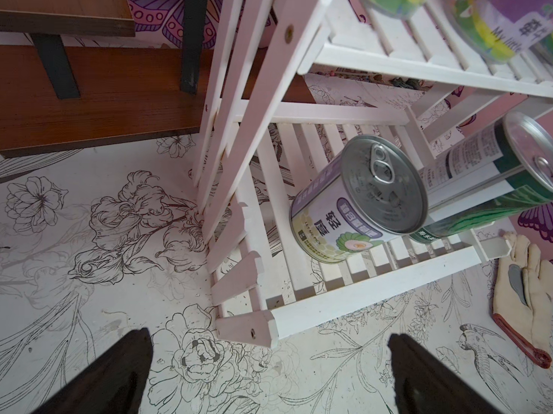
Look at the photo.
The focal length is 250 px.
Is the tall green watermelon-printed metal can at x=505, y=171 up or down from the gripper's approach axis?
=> up
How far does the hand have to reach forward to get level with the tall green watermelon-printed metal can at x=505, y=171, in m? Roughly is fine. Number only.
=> 0.12
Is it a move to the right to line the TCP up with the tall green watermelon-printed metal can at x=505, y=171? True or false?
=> True
